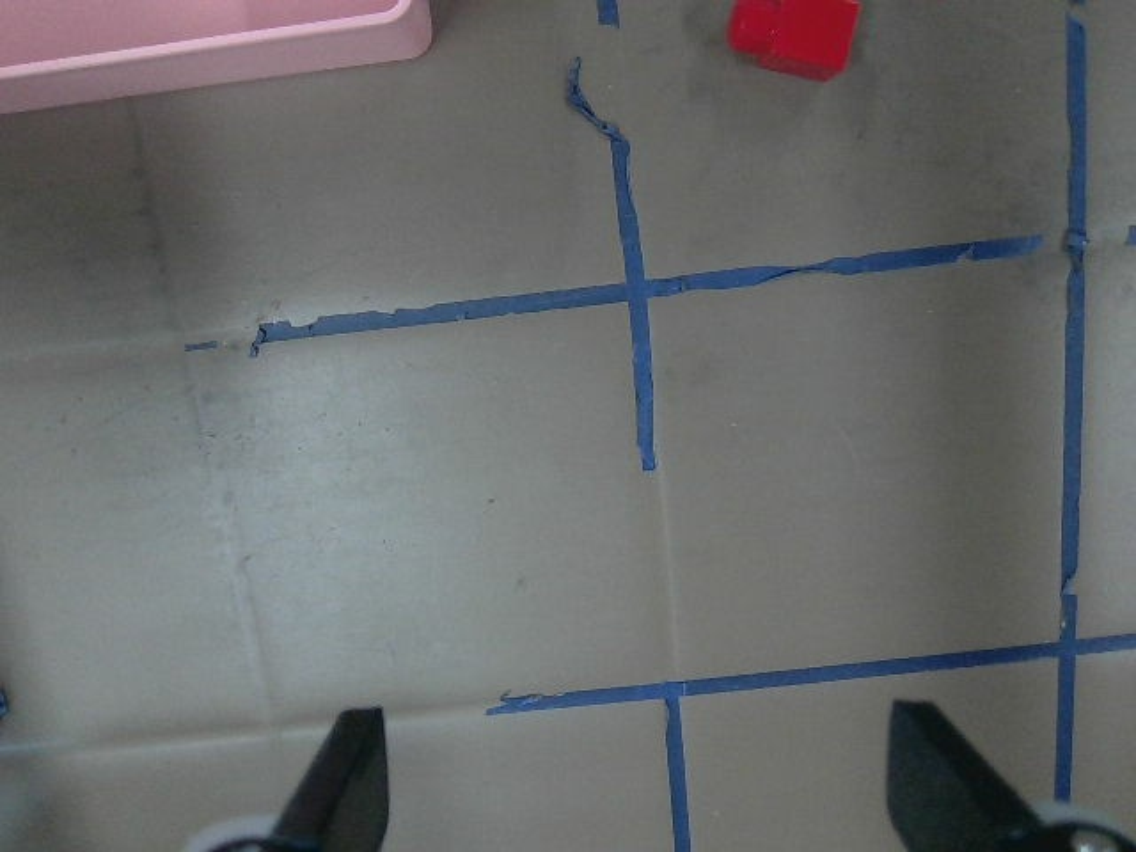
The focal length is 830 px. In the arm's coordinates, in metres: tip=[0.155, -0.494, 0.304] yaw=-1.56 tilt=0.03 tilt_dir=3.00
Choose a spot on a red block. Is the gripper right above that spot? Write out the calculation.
Red block: at (794, 36)
Where the gripper would land: (596, 448)
Offset right in the image ≈ 0.097 m
Offset up in the image ≈ 0.204 m
Image right, in the arm's axes = (cos(yaw), sin(yaw)) = (cos(-1.56), sin(-1.56)) = (0.011, -1.000)
Image up, in the arm's axes = (-sin(yaw), cos(yaw)) = (1.000, 0.011)
Move = offset right × image right + offset up × image up = 0.097 × (0.011, -1.000) + 0.204 × (1.000, 0.011) = (0.205, -0.095) m
New position = tip + move = (0.155, -0.494) + (0.205, -0.095) = (0.360, -0.589) m
Distance to move = √(0.205² + (-0.095)²) = 0.226 m
Lined up (within 0.02 m)? 0.226 ≥ 0.02, so no
